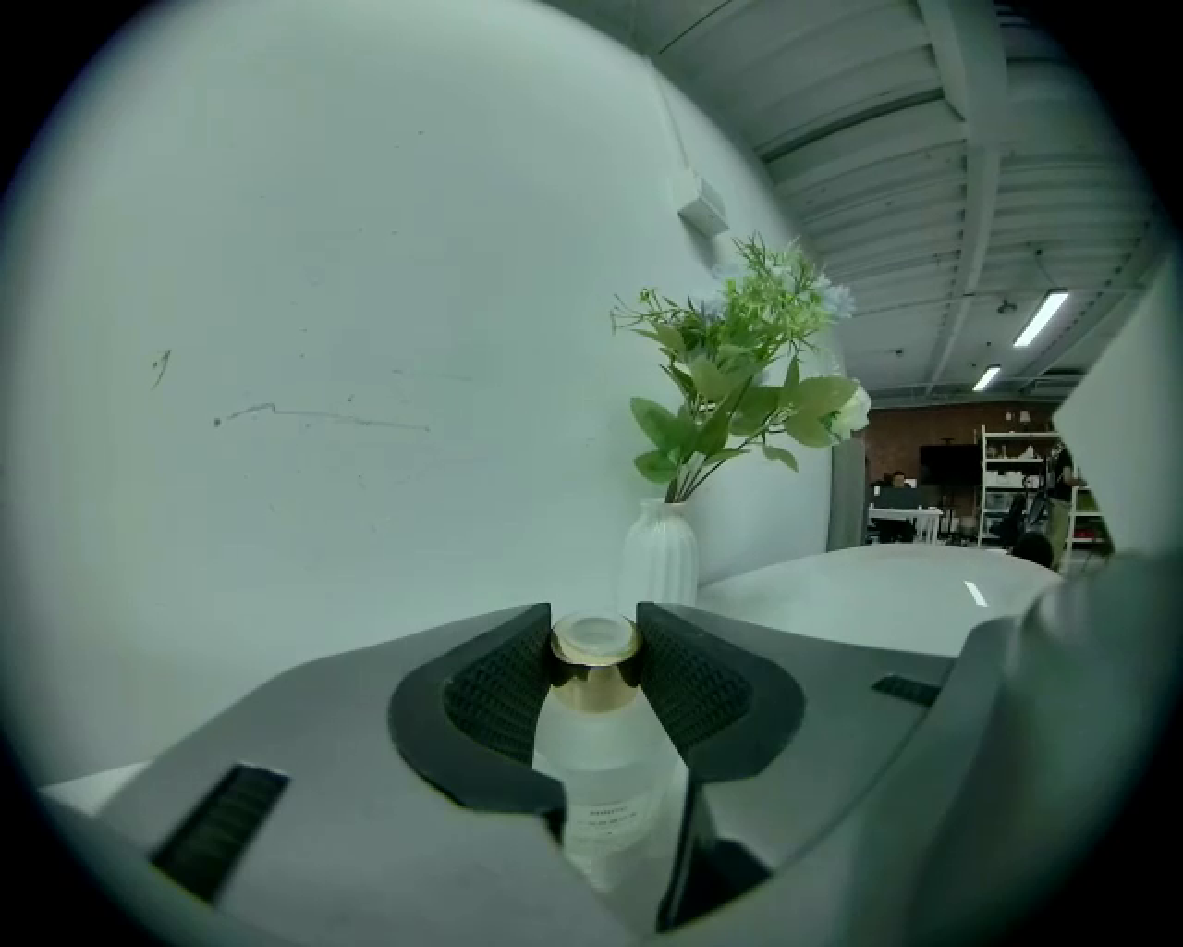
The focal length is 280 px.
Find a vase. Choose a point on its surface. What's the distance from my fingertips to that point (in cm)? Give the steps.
Where the fingertips would meet: pixel (613, 599), depth ≈ 11.0 cm
Vase: pixel (658, 555), depth ≈ 19.8 cm
Forward = object depth - fingertip depth = 19.8 - 11.0 = 8.8 cm
Right of the fingertips ≈ 4.0 cm
Down from the fingertips ≈ 0.9 cm
Total distance = √(forward² + right² + down²) = √(8.8² + 4.0² + 0.9²) = 9.7 cm
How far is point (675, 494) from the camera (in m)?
0.216
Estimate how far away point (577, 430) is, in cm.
24.1
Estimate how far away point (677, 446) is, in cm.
19.7
